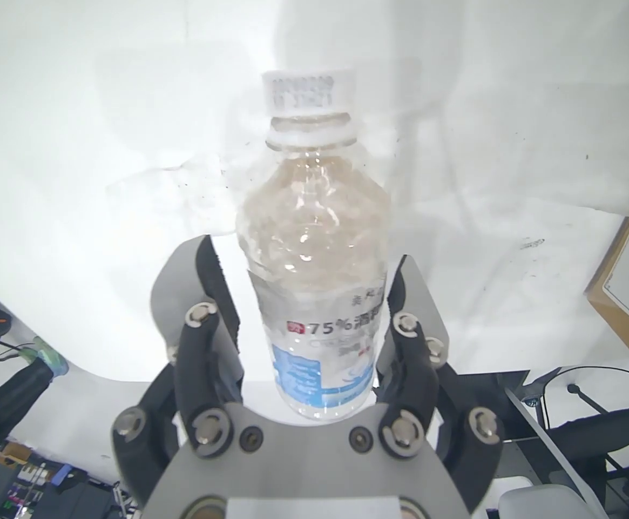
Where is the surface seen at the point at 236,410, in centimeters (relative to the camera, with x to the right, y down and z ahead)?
(-1.9, 3.7, 6.3)

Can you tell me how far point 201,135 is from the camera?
0.123 meters

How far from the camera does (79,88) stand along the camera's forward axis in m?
0.111

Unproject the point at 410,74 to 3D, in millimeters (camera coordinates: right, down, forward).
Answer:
(40, -76, 104)

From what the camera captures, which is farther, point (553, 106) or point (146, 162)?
point (146, 162)

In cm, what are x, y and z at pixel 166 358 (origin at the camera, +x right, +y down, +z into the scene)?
(-15.0, 10.0, 25.3)

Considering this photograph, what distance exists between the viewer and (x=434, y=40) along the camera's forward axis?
3.76 inches

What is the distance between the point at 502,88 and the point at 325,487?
151 mm

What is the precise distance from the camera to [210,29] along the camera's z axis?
0.097 meters

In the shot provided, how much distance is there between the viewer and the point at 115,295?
20.0 cm

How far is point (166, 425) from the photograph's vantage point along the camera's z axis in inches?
2.80

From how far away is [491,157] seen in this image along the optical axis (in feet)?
0.399

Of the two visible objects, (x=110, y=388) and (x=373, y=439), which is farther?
(x=110, y=388)

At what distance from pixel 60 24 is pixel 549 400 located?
2307mm

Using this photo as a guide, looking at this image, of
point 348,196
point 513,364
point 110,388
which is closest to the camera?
point 348,196

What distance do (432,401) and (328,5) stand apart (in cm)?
13.8

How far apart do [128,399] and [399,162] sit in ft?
7.372

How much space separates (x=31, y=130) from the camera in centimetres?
12.3

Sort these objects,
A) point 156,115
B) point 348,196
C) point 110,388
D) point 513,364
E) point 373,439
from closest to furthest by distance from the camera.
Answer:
point 373,439 → point 348,196 → point 156,115 → point 513,364 → point 110,388

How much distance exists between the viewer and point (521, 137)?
0.377ft

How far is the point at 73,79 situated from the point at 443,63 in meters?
0.166

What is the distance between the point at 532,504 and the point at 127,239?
0.713 meters
